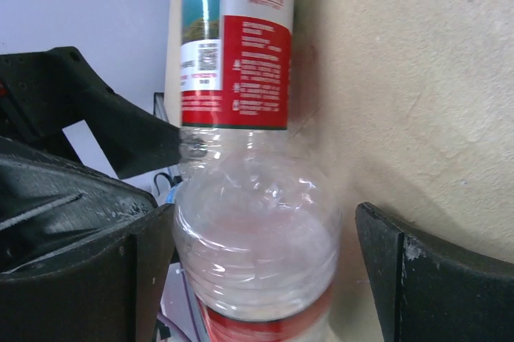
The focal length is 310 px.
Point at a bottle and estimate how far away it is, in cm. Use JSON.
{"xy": [258, 222], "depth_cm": 13.0}
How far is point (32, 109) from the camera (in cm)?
18.7
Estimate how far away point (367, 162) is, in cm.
15.0
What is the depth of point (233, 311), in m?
0.130
